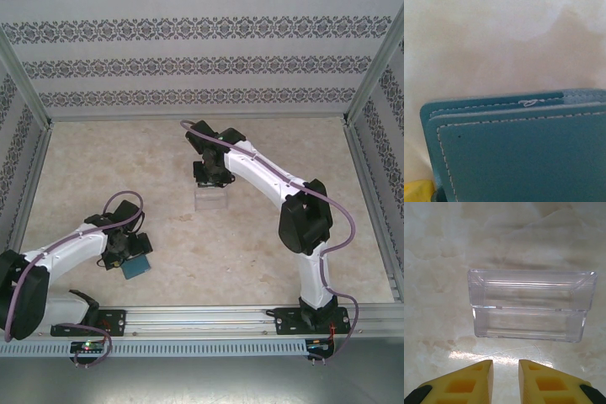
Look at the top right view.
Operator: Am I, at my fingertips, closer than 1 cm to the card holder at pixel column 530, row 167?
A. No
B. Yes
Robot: A
